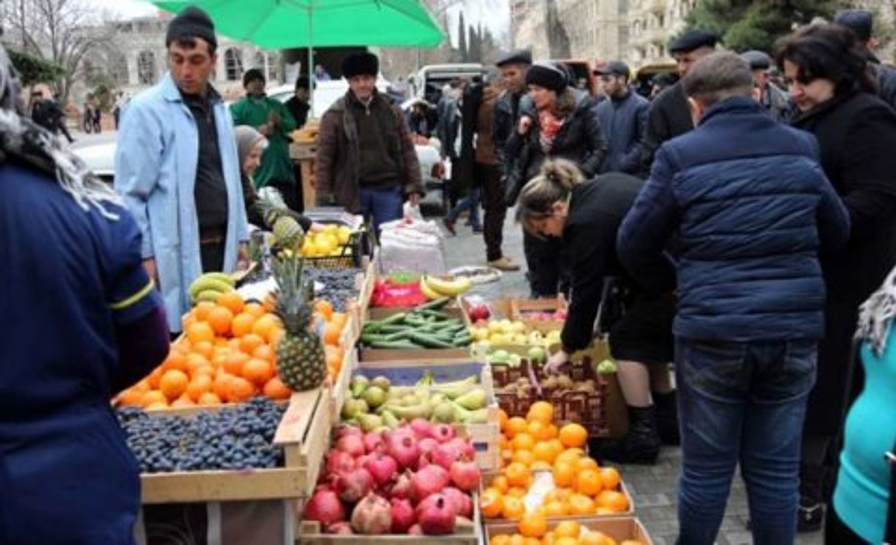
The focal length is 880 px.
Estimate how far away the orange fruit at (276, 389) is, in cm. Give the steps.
Endpoints: (269, 379), (287, 398)
True size ≈ 8.7 cm
Size in the image = √((287 - 269)² + (398 - 379)²) = 26 px
Distance = focal length · true size / size in the image = 880 · 8.7 / 26 = 294.5 cm
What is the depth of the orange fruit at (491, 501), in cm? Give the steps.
Endpoints: (491, 487), (491, 518)
True size ≈ 12.3 cm
Size in the image = 518 - 487 = 31 px
Distance = focal length · true size / size in the image = 880 · 12.3 / 31 = 349.2 cm
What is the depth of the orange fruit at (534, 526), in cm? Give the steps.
Endpoints: (517, 525), (547, 525)
True size ≈ 11.5 cm
Size in the image = 547 - 517 = 30 px
Distance = focal length · true size / size in the image = 880 · 11.5 / 30 = 337.3 cm
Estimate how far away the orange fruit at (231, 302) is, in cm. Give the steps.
Endpoints: (220, 295), (244, 307)
True size ≈ 11.2 cm
Size in the image = √((244 - 220)² + (307 - 295)²) = 27 px
Distance = focal length · true size / size in the image = 880 · 11.2 / 27 = 365.0 cm
